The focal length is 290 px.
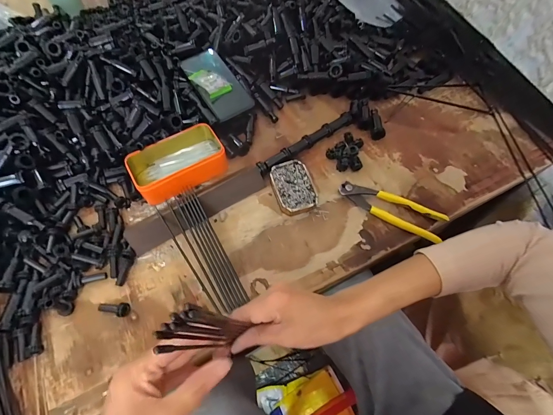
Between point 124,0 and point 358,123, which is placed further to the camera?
point 124,0

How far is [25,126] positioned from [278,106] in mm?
417

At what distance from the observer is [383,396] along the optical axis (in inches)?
16.71

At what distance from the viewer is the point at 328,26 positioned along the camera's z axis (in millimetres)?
599

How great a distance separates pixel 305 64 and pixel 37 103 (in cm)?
46.8

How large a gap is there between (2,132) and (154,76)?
0.248 meters

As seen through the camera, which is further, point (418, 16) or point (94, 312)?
point (418, 16)

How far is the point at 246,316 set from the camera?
0.290 meters

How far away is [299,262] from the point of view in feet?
1.370

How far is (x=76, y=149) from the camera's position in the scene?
0.473 meters

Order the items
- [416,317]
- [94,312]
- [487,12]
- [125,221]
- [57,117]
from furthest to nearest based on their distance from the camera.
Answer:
[416,317] > [487,12] > [57,117] > [125,221] > [94,312]

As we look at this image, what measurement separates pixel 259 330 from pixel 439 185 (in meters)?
0.364

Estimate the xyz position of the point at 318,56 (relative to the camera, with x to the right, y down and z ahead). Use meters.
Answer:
(0.080, -0.291, 0.558)

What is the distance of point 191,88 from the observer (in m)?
0.518

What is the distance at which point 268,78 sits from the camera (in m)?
0.555

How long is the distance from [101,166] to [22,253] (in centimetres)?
16.2

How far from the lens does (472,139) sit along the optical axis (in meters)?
0.504

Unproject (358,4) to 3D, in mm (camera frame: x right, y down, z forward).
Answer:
(178, -442, 632)

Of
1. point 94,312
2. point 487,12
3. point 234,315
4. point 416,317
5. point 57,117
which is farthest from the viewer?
point 416,317

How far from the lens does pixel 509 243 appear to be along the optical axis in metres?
0.315

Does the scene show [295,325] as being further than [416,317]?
No

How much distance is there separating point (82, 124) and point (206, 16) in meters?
0.323

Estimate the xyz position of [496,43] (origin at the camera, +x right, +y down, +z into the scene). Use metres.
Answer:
(0.420, -0.313, 0.553)
